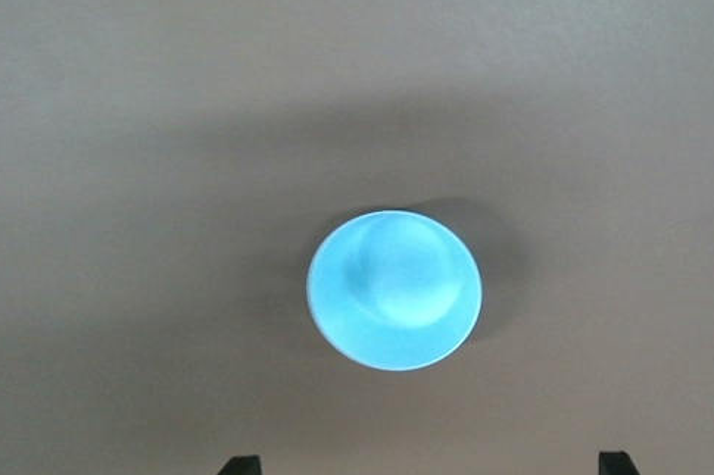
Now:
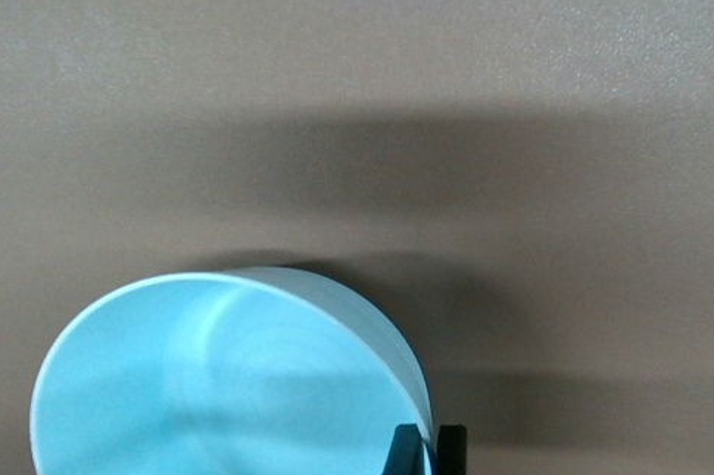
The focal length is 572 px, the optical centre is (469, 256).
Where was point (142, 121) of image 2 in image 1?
[330, 152]
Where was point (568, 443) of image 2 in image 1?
[535, 273]
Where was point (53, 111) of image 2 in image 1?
[286, 152]
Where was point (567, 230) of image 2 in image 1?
[524, 180]
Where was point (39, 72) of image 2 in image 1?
[279, 135]
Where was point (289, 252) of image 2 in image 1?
[403, 204]
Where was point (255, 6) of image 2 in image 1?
[382, 99]
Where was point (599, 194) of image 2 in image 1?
[536, 164]
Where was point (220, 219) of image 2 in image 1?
[369, 193]
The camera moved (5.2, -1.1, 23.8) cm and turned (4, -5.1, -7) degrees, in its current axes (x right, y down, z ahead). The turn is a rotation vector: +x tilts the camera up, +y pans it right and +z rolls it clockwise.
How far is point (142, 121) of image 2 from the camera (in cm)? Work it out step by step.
Match in image 1: (330, 152)
Lens distortion: small
Corrected for the turn = (330, 152) rotated by (-4, 5.1, 7) degrees = (395, 181)
Disparity in x = 395 − 142 = 253 px
Pixels from centre = 395 − 469 = -74 px
Depth = (focal length × move right − pixels from centre × move ahead) / disparity = (572 × 5.2 − (-74) × 23.8) / 253 = (2974.4 − (-1761.2)) / 253 = 4735.6 / 253 = 18.7 cm
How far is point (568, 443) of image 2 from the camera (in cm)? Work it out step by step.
Match in image 1: (535, 273)
Lens distortion: small
Corrected for the turn = (535, 273) rotated by (-4, 5.1, 7) degrees = (583, 325)
Disparity in y = 325 − 443 = -118 px
Pixels from centre = 325 − 256 = 69 px
Depth = (focal length × move down − pixels from centre × move ahead) / disparity = (572 × (-1.1) − 69 × 23.8) / (-118) = (-629.2 − 1642.2) / (-118) = -2271.4 / (-118) = 19.2 cm
